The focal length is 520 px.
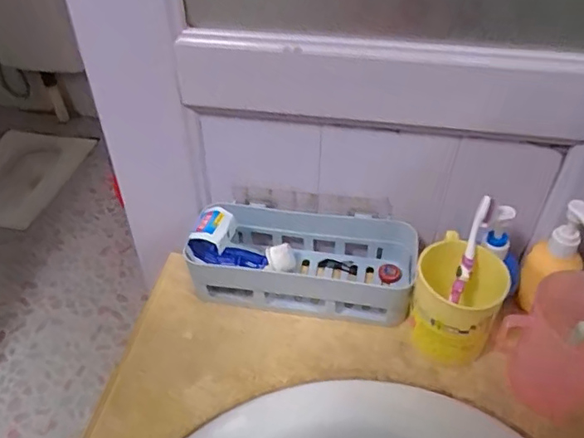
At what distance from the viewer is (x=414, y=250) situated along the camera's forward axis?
1.996ft

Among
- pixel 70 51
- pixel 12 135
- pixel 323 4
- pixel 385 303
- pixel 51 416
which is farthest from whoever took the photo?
pixel 12 135

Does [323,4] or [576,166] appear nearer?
[576,166]

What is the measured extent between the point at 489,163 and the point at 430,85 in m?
0.12

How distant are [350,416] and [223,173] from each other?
0.31 metres

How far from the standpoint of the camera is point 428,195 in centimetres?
61.3

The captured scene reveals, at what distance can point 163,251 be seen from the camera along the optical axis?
652 millimetres

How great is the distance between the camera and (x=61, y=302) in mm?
1513

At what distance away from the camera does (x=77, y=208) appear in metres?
1.73

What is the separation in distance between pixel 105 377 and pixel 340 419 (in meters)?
1.01

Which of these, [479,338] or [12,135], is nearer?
[479,338]

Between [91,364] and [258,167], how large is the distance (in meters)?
0.98

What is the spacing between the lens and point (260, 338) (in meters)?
0.57

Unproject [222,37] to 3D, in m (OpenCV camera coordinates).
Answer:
(-0.063, -0.166, 0.477)

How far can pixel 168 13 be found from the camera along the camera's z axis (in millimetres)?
481

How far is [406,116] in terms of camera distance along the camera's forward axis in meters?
0.54

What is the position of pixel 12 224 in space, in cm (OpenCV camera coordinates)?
(-93.1, 1.8, 173.6)

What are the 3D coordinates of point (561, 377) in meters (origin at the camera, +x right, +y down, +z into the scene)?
(0.250, 0.147, 0.485)

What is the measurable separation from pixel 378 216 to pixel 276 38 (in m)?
0.24

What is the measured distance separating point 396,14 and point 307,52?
13.8 cm

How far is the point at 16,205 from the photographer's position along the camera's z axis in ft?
5.89

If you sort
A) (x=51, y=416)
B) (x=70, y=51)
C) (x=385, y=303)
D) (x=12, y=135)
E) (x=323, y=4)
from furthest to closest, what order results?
(x=12, y=135), (x=70, y=51), (x=51, y=416), (x=323, y=4), (x=385, y=303)

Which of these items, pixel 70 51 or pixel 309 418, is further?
pixel 70 51
